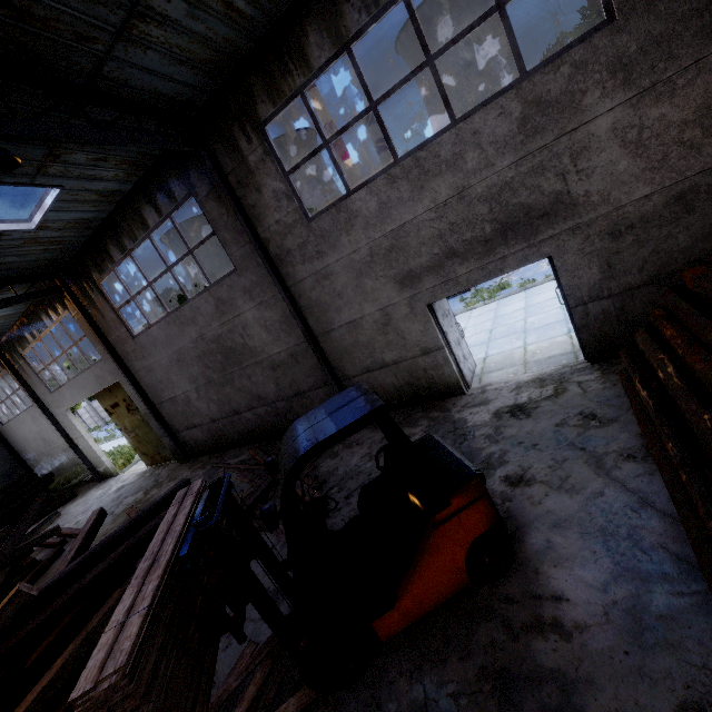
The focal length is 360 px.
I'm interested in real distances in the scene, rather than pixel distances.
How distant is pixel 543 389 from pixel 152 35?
8729mm

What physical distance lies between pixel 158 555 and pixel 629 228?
7.62m

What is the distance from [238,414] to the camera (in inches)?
448

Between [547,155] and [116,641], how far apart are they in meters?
7.66

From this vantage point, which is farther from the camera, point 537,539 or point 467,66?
point 467,66

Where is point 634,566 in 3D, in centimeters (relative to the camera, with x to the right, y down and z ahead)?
(261, 198, 334)

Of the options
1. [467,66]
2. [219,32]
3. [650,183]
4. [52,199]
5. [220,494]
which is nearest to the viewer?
[220,494]

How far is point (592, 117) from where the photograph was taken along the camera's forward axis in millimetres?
5164

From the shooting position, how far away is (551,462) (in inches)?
195

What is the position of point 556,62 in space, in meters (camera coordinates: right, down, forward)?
(2.86, -4.17, 5.07)

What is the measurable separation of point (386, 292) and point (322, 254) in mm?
1658

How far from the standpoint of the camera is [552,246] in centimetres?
604

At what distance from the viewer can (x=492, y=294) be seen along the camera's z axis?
13.5 m

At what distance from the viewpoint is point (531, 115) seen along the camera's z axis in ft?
17.8

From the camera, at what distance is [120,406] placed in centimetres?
1456

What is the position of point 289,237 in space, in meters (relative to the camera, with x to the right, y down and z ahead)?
(-1.48, -2.64, 7.94)

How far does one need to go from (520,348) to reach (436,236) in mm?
3957

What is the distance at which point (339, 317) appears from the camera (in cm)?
832

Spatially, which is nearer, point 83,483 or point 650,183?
point 650,183

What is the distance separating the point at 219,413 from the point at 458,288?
8.69 m

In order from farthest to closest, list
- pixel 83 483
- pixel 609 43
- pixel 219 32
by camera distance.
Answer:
1. pixel 83 483
2. pixel 219 32
3. pixel 609 43

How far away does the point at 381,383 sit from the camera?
8664 mm

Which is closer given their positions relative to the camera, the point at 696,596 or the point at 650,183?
the point at 696,596
